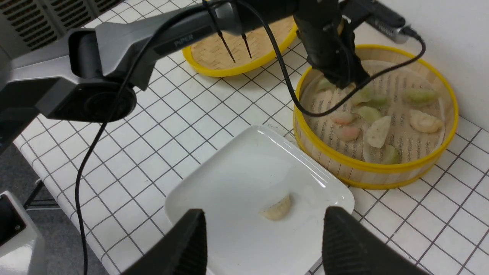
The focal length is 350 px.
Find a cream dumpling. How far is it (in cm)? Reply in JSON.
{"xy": [277, 208], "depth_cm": 55.1}
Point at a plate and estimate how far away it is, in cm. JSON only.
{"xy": [237, 172], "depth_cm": 60.0}
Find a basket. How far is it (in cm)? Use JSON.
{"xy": [382, 168], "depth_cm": 51.5}
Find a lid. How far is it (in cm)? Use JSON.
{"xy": [227, 59], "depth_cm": 71.4}
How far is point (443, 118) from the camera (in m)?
0.579
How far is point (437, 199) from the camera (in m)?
0.557
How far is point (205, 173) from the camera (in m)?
0.601
